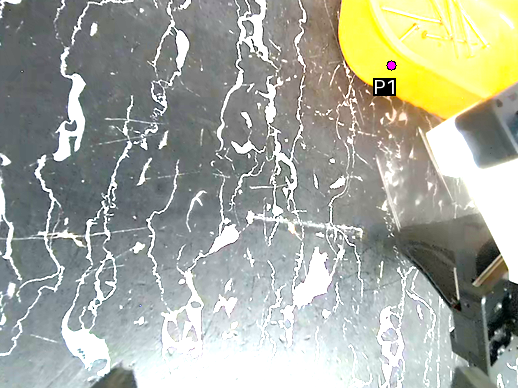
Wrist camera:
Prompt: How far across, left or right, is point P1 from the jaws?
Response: 71 millimetres right.

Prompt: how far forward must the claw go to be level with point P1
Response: 197 millimetres.

